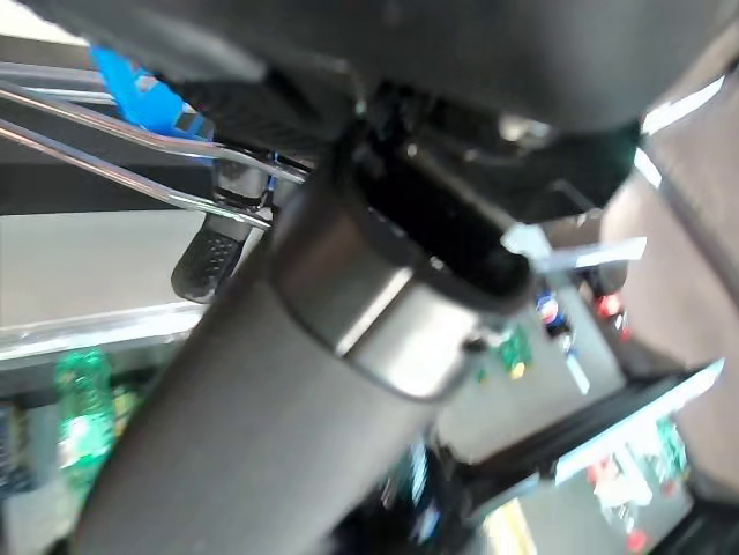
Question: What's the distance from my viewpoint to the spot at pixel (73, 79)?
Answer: Its depth is about 22.7 in.

